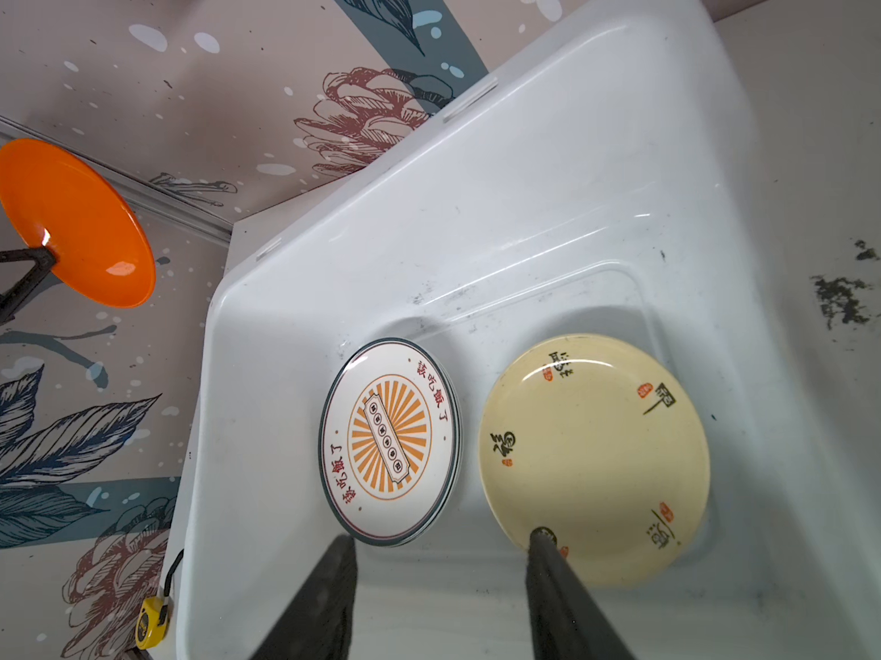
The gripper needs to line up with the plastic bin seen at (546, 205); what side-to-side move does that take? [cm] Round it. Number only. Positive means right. 8
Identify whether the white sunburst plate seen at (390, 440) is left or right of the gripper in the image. left
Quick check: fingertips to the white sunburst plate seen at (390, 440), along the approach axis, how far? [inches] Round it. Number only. 9
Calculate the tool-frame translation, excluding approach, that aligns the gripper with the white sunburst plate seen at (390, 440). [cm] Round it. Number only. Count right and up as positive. (-5, -17)
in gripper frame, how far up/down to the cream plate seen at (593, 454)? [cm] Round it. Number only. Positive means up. -10
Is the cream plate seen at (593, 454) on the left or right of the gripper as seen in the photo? right
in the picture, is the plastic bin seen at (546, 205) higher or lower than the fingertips higher
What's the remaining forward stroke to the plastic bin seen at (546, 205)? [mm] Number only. 232
